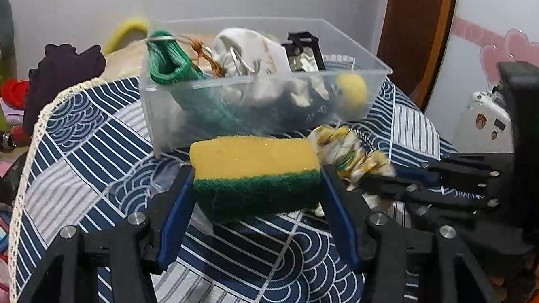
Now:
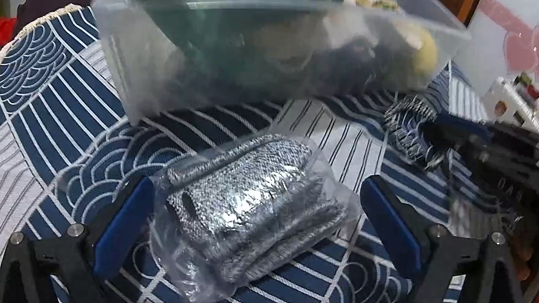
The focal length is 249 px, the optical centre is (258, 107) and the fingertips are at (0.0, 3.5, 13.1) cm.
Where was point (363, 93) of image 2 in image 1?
[306, 128]
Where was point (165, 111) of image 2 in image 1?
[175, 148]
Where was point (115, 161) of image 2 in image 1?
[147, 176]
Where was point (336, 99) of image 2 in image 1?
[286, 134]
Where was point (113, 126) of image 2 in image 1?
[144, 158]
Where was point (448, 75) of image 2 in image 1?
[391, 103]
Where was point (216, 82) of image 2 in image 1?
[207, 130]
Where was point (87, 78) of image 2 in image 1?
[122, 130]
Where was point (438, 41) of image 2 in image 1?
[367, 81]
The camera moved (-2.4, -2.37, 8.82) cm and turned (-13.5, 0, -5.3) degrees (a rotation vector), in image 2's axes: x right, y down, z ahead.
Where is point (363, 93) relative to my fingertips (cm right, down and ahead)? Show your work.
Match in image 1: (306, 128)
Lens distortion: too large to triangulate
Depth ≈ 17.4 cm
Right of the camera ≈ 7.8 cm
Down from the camera ≈ -1.0 cm
From the fingertips = (right, down, depth) - fingertips = (7.8, -1.0, 17.4) - (0.0, 3.5, 13.1) = (7.8, -4.5, 4.3) cm
Is that point where the fingertips would close? no
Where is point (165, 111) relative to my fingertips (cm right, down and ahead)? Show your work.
Match in image 1: (175, 148)
Lens distortion: too large to triangulate
Depth ≈ 13.3 cm
Right of the camera ≈ -5.2 cm
Down from the camera ≈ 0.2 cm
From the fingertips = (right, down, depth) - fingertips = (-5.2, 0.2, 13.3) - (0.0, 3.5, 13.1) = (-5.2, -3.3, 0.2) cm
Is that point where the fingertips would close? no
